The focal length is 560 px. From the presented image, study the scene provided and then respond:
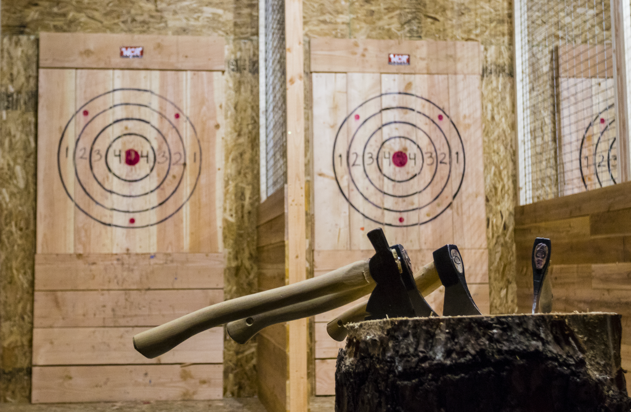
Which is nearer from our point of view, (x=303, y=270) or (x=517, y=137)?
(x=303, y=270)

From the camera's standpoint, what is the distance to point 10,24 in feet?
10.6

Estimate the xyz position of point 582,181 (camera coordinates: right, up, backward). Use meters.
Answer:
(1.56, 0.14, -3.25)

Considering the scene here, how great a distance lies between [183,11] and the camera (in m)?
3.35

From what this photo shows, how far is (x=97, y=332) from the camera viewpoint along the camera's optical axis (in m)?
3.07

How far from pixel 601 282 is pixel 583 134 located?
4.05 ft

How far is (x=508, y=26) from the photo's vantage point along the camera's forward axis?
11.4 feet

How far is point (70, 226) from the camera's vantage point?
3145 millimetres

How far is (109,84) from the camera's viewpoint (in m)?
3.24

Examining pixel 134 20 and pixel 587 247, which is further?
pixel 134 20

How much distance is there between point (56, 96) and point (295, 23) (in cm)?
166

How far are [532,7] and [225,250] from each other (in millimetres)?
2344

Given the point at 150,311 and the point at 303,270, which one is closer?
the point at 303,270

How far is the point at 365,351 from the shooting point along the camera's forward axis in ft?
3.43

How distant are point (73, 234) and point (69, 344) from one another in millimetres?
607

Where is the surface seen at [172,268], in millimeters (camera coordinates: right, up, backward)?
(-807, -354, -3135)

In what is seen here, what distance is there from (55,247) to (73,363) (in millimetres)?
650

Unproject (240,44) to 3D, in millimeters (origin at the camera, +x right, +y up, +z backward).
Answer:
(-450, 969, -3342)

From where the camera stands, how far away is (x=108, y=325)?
3.07 m

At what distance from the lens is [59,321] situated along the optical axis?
10.0 ft

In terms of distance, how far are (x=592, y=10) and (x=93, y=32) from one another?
303cm
